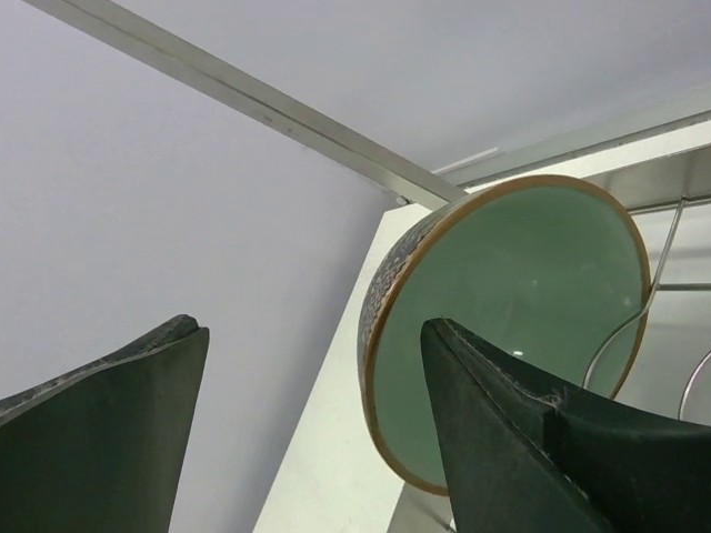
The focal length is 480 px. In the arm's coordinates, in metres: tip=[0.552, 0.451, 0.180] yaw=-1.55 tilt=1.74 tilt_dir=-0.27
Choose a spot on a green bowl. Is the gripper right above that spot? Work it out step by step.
Green bowl: at (523, 263)
Going straight down, the gripper lands at: (381, 357)
Error right in the image ≈ 0.039 m
Error up in the image ≈ 0.044 m
Image right, in the arm's axes = (cos(yaw), sin(yaw)) = (cos(-1.55), sin(-1.55)) = (0.021, -1.000)
Image up, in the arm's axes = (-sin(yaw), cos(yaw)) = (1.000, 0.021)
Move = error right · image right + error up · image up = 0.039 · (0.021, -1.000) + 0.044 · (1.000, 0.021) = (0.045, -0.038) m
New position = tip + move = (0.552, 0.451) + (0.045, -0.038) = (0.597, 0.413) m
Length of the move = √(0.045² + (-0.038)²) = 0.059 m
Lined up (within 0.02 m)? 0.059 ≥ 0.02, so no
